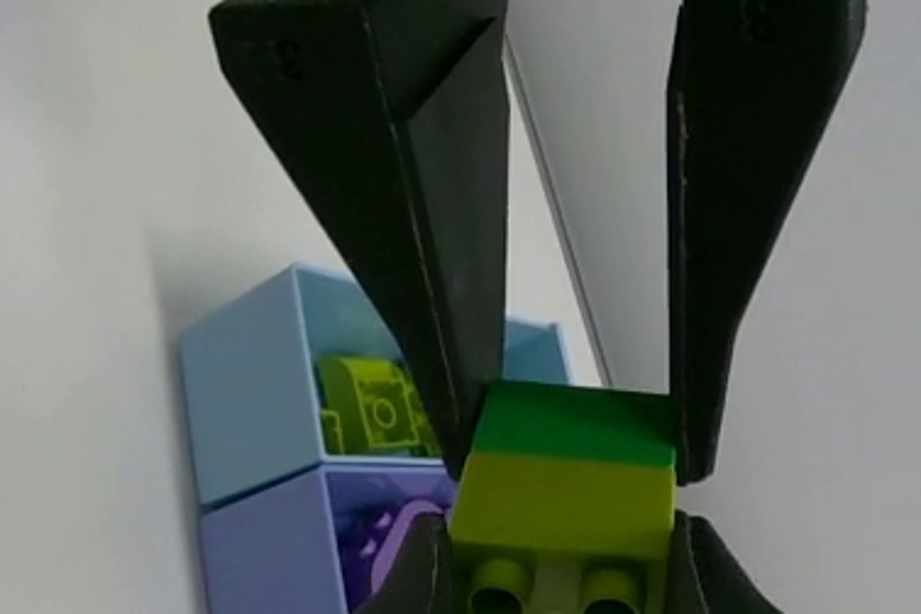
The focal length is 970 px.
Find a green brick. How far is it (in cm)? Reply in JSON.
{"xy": [528, 417], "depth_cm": 15.5}
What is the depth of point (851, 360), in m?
0.641
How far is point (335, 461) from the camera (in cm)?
33.0
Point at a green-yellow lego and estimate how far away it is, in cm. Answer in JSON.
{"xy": [560, 522], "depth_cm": 13.5}
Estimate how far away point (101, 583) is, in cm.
32.3
